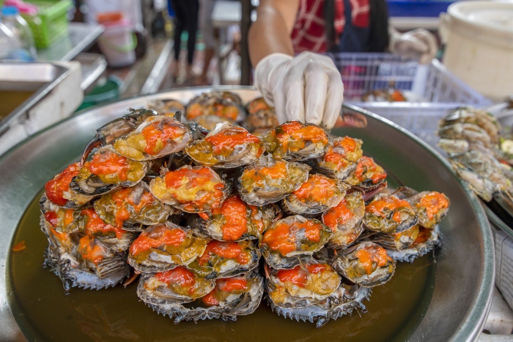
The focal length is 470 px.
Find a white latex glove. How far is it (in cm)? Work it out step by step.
Position in the image: (301, 87)
Endpoints: (256, 66), (341, 104)
Apparent size = √((341 − 256)² + (104 − 66)²) = 93 px
Real size ≈ 10.6 cm
Distance from the camera = focal length × real size / apparent size = 470 × 10.6 / 93 = 53.6 cm
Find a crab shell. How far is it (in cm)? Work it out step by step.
Position in the image: (212, 311)
Endpoints: (154, 310), (260, 298)
Apparent size = √((260 − 154)² + (310 − 298)²) = 107 px
Real size ≈ 9.1 cm
Distance from the camera = focal length × real size / apparent size = 470 × 9.1 / 107 = 40.0 cm
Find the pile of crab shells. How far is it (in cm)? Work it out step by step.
Position in the image: (231, 214)
Endpoints: (40, 202), (437, 230)
Apparent size = √((437 − 40)² + (230 − 202)²) = 398 px
Real size ≈ 33.8 cm
Distance from the camera = focal length × real size / apparent size = 470 × 33.8 / 398 = 39.9 cm
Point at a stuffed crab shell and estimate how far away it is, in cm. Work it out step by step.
Position in the image: (212, 302)
Endpoints: (143, 301), (263, 294)
Apparent size = √((263 − 143)² + (301 − 294)²) = 120 px
Real size ≈ 10.1 cm
Distance from the camera = focal length × real size / apparent size = 470 × 10.1 / 120 = 39.6 cm
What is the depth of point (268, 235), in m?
0.401
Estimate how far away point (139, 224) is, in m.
0.396
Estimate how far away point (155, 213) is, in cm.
38.7
